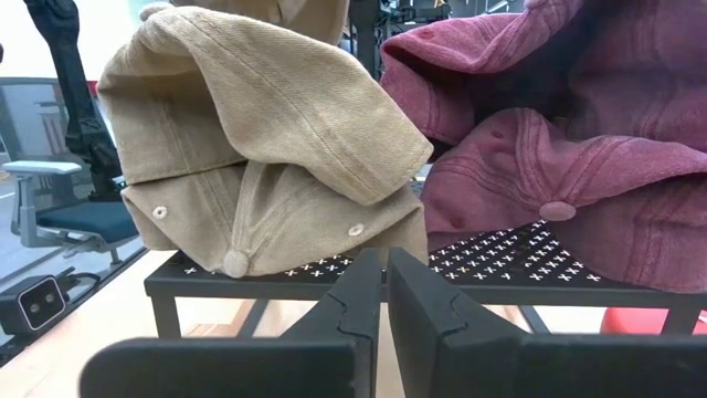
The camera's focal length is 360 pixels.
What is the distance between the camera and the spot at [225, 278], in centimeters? Somewhere near 23.3 centimeters.
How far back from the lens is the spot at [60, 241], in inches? About 53.0 inches.
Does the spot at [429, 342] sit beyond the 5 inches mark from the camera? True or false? False
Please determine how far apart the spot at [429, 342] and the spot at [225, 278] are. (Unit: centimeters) About 19.3 centimeters apart.
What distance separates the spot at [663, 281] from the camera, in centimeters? Around 21.5 centimeters.
